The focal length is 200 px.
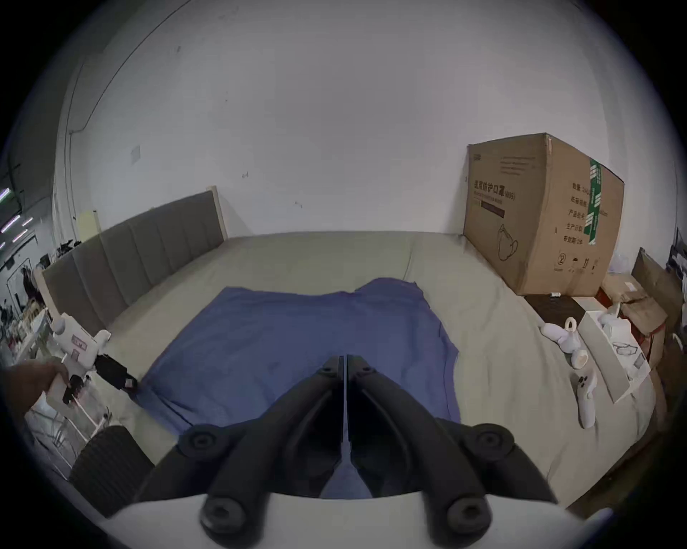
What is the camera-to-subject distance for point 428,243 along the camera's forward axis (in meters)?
0.870

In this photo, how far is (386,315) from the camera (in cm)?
44.6

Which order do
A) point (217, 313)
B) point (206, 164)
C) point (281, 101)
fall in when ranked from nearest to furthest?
point (217, 313) < point (281, 101) < point (206, 164)

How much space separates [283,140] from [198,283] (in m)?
0.843

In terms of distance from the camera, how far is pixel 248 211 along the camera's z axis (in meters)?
1.160

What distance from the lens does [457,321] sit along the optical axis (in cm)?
42.6

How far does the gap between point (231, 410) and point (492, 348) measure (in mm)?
518

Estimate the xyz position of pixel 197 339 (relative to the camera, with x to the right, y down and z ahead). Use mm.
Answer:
(-370, 163, 412)

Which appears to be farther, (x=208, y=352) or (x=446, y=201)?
(x=446, y=201)

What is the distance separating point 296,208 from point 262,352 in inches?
35.85

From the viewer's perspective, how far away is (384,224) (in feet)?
3.499

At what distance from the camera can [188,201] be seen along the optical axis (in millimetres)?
890

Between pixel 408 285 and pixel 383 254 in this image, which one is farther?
pixel 383 254

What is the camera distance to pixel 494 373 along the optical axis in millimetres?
286

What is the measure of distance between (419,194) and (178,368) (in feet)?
3.849

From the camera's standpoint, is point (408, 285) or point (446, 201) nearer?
point (408, 285)

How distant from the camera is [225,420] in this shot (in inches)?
9.55

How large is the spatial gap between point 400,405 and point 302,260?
749 mm

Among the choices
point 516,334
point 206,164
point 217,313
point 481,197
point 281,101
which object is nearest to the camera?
point 516,334

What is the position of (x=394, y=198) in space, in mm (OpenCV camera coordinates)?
(266, -396, 991)

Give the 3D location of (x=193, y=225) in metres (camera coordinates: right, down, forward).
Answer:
(-0.868, -0.286, 0.943)

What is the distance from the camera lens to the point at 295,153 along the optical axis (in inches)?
37.52

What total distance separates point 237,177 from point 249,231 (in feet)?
1.175
